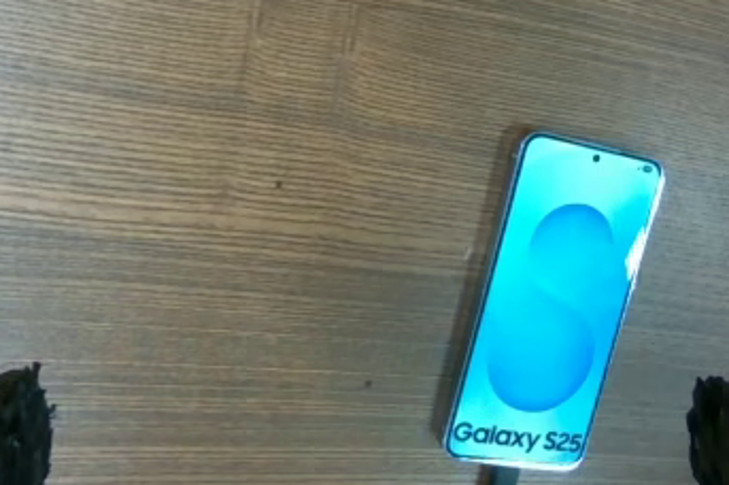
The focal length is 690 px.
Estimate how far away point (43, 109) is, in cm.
24.2
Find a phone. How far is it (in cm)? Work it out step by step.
Pixel: (583, 196)
Edges: (514, 465), (596, 146)
Apparent size = √((596 - 514)² + (465 - 146)²) = 329 px
Actual size ≈ 14.6 cm
Distance = focal length · actual size / apparent size = 690 · 14.6 / 329 = 30.6 cm
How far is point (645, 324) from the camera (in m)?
0.324
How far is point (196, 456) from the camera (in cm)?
27.6
